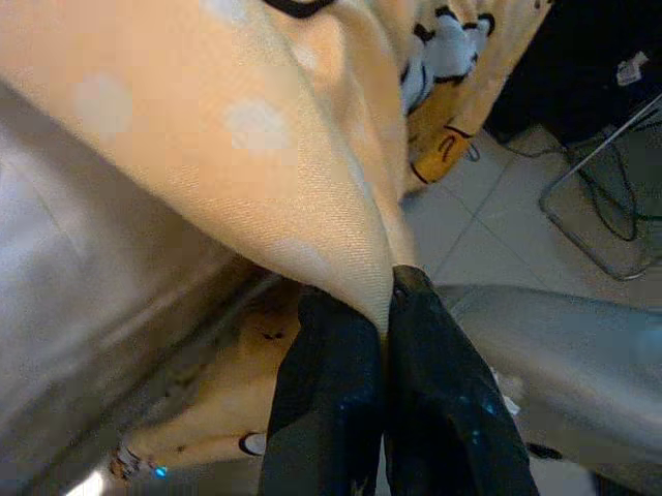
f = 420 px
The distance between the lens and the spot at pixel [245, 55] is 62 mm.
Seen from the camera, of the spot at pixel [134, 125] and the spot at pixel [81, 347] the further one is the spot at pixel [81, 347].
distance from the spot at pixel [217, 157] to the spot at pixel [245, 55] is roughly 16 mm
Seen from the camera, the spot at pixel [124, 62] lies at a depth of 62 mm.
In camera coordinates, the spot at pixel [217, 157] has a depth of 62 mm.
